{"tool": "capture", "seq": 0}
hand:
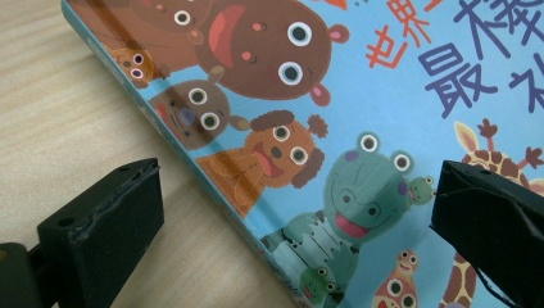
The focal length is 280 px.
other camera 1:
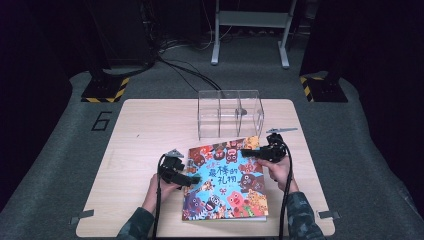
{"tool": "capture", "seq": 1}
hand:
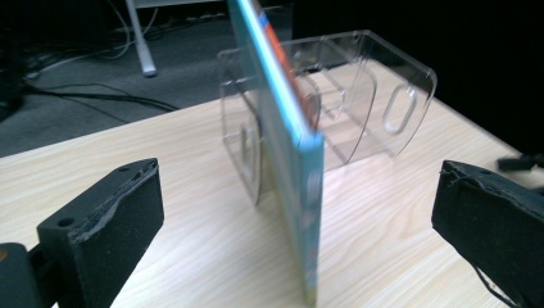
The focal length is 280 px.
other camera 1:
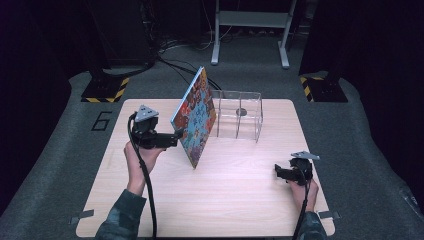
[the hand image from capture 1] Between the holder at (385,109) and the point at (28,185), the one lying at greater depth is the holder at (385,109).
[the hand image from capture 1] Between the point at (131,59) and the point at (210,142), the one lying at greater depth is the point at (131,59).
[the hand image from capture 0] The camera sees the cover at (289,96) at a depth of 96 millimetres.
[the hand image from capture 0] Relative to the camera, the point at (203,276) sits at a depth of 92 millimetres.
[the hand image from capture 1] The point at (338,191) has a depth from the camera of 390 millimetres.
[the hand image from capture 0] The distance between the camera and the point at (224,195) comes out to 85 millimetres.
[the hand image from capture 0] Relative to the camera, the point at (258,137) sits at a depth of 91 millimetres.
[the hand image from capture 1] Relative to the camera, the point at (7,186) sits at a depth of 353 millimetres.
